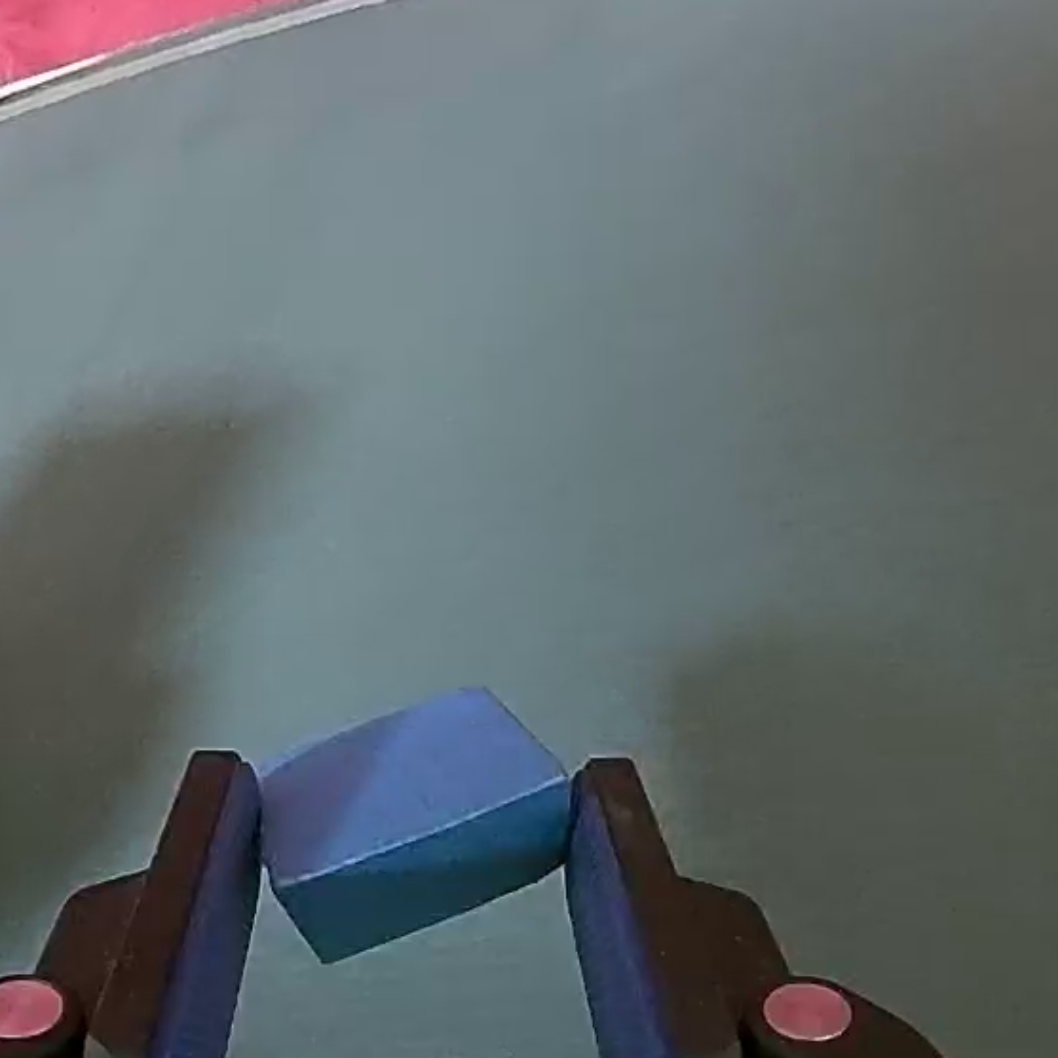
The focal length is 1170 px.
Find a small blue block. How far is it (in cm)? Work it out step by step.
Pixel: (413, 832)
Edge pixels: (265, 875), (558, 763)
Span in pixels = √((558 - 265)² + (875 - 763)²) = 314 px
Physical span ≈ 3.1 cm
Distance from the camera = focal length · physical span / span in pixels = 1170 · 3.1 / 314 = 11.6 cm
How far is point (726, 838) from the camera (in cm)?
18.8
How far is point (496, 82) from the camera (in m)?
0.427
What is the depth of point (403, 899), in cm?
11.0
